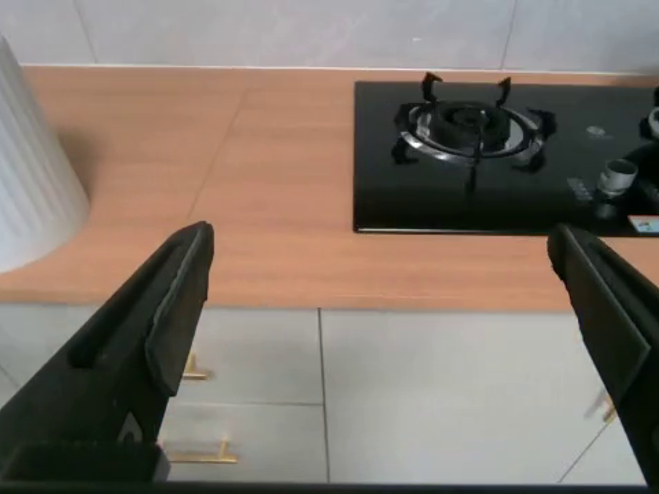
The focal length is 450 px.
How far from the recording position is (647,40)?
0.863m

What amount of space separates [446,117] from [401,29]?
29.1 centimetres

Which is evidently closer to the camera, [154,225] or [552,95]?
[154,225]

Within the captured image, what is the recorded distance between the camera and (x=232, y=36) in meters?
0.893

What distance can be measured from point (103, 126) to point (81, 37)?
37.4cm

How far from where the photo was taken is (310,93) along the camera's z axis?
0.759 m

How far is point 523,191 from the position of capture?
560mm

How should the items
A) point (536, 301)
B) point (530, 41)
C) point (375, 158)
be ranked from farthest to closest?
1. point (530, 41)
2. point (375, 158)
3. point (536, 301)

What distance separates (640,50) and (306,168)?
2.552 feet

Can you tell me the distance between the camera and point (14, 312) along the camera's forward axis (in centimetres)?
51.8

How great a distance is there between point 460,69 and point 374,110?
32.8 cm

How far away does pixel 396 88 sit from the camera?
2.517 feet

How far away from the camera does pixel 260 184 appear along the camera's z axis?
57.4 cm

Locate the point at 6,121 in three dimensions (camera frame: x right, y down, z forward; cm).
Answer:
(-29.5, -11.5, 42.2)

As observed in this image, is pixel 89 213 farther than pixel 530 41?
No

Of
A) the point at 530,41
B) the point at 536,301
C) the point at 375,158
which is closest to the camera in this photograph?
the point at 536,301

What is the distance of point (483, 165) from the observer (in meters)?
0.603

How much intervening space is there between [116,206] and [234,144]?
0.599ft

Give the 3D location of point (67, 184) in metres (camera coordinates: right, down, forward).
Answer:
(-0.286, -0.069, 0.504)

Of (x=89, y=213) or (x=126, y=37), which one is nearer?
(x=89, y=213)

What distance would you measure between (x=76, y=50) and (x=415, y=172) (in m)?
0.771

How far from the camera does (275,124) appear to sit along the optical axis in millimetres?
685

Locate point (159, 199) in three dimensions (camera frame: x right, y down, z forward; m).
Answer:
(-0.205, -0.058, 0.554)
